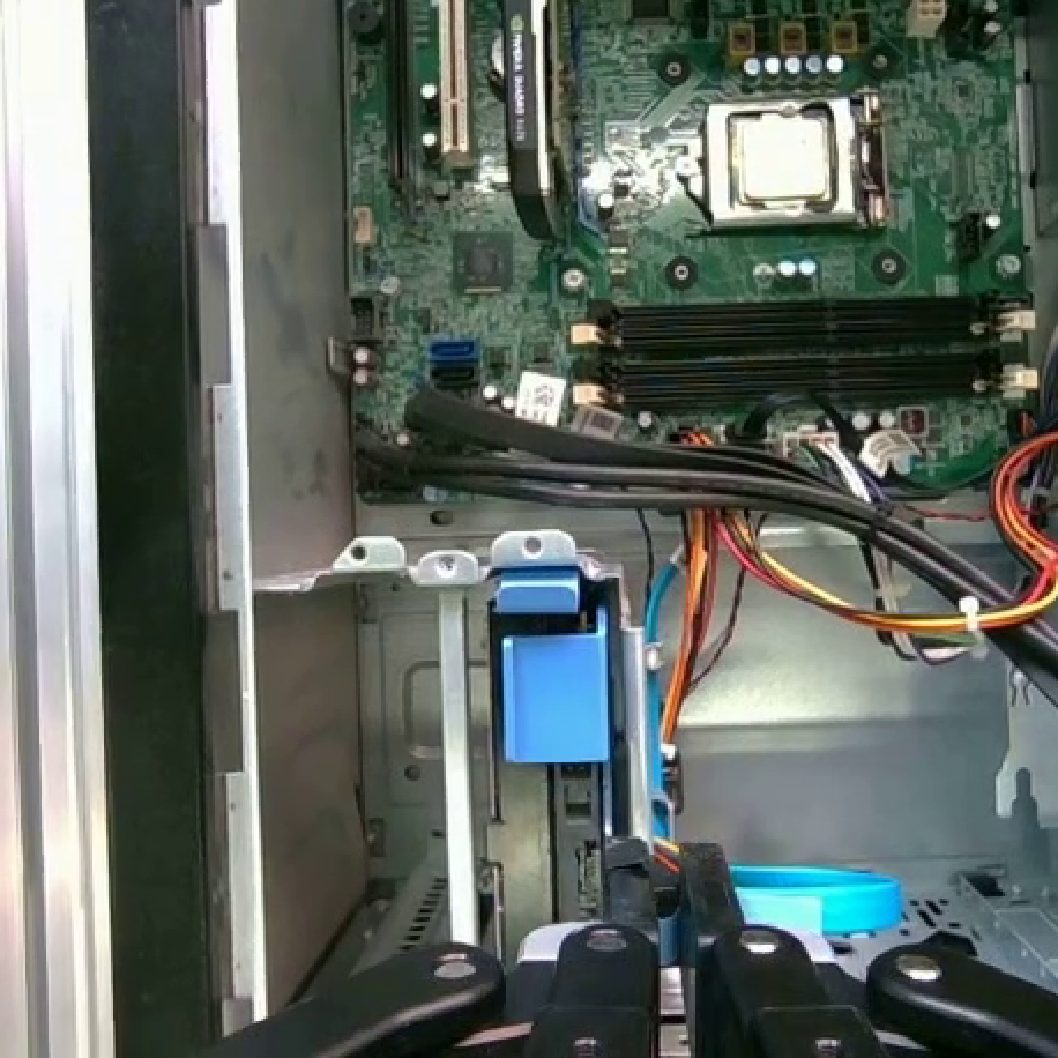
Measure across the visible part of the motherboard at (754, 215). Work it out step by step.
Physical size: about 24.3 cm
Opposite edges: (352, 215), (1022, 215)
Size in pixels = 1022 - 352 = 670 px
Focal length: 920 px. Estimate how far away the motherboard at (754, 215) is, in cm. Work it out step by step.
Distance = focal length * physical size / size in pixels = 920 * 24.3 / 670 = 33.4 cm
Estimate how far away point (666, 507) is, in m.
0.26
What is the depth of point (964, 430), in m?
0.33
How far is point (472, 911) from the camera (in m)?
0.19
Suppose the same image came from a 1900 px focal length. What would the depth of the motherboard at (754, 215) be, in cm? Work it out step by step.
Distance = focal length * physical size / size in pixels = 1900 * 24.3 / 670 = 68.9 cm
